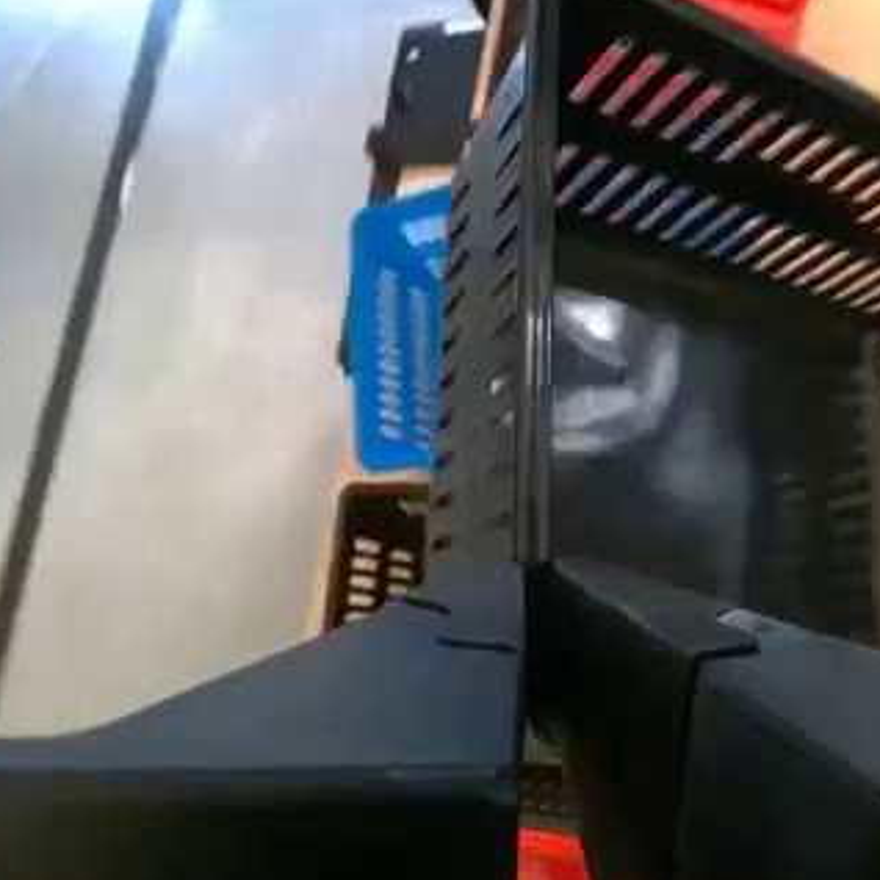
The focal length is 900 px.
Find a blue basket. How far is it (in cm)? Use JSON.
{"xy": [399, 228], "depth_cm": 37.6}
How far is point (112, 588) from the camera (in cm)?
151.6
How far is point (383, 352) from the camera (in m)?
0.367
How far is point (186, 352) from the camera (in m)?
1.602
